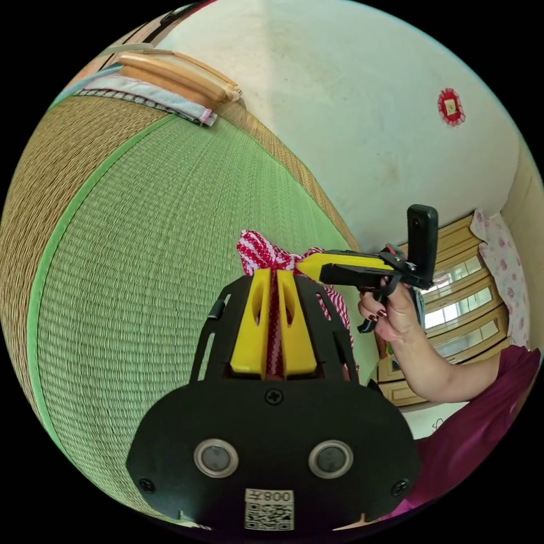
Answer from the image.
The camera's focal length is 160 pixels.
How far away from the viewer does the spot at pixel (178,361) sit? From where the picture was taken, the spot at pixel (178,361) is about 14.8 cm away.
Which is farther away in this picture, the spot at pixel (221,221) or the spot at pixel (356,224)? Of the two, the spot at pixel (221,221) and the spot at pixel (356,224), the farther is the spot at pixel (356,224).
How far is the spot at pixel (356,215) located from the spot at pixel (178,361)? The spot at pixel (356,215) and the spot at pixel (178,361) sit about 170.3 cm from each other.
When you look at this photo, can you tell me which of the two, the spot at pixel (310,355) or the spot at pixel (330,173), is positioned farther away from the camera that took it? As for the spot at pixel (310,355) and the spot at pixel (330,173), the farther away is the spot at pixel (330,173).
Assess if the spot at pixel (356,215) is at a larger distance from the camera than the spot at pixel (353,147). yep
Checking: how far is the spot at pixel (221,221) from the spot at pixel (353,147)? Taking depth into account, the spot at pixel (221,221) and the spot at pixel (353,147) are 111.3 cm apart.
